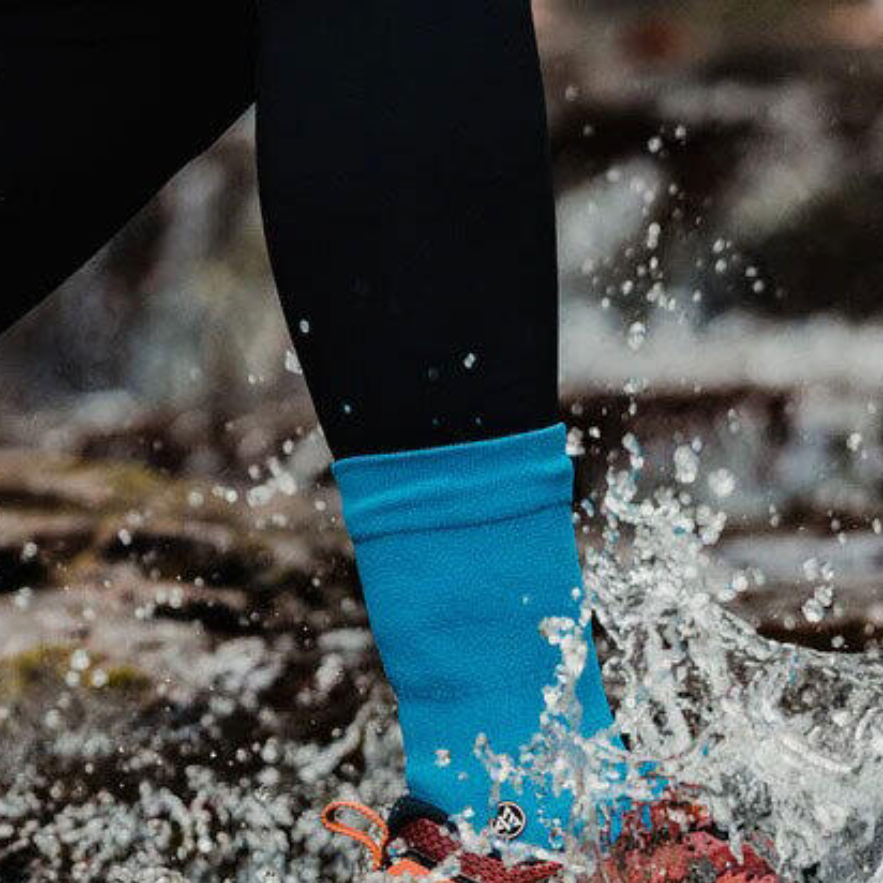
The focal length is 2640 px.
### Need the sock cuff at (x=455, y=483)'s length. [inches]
About 3.8 in

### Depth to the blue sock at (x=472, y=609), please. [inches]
About 44.3 in

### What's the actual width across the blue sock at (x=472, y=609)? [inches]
About 3.5 in

